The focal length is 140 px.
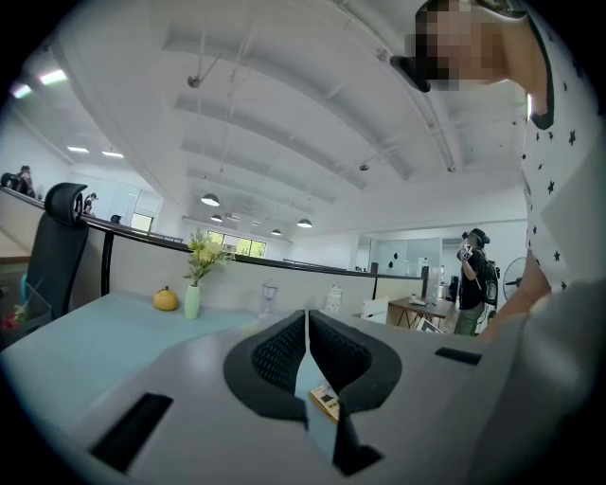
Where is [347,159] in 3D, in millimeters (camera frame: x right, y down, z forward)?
(1087, -2082, 3263)

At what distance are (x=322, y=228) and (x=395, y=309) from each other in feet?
15.15

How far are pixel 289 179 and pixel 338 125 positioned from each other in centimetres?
238.2

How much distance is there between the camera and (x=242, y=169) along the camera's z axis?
3758mm

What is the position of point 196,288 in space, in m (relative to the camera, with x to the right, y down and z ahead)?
(-0.387, 0.169, 0.429)

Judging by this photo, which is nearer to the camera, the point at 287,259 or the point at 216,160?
the point at 216,160

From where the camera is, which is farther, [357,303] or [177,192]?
[177,192]

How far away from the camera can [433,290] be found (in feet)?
10.80

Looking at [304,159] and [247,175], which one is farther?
[247,175]

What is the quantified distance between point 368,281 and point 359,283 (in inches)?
5.36

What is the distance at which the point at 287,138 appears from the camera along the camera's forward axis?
2872 millimetres

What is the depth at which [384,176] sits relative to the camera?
3431 millimetres

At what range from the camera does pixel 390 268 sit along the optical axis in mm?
4730

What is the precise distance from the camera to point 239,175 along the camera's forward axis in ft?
13.76

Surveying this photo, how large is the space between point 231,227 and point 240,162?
8.632 feet

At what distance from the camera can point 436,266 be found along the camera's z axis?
3.45 m

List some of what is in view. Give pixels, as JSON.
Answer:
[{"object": "calculator", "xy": [327, 401]}, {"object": "orange fruit", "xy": [166, 300]}, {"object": "person", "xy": [471, 281]}]

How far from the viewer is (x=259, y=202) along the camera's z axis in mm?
5522
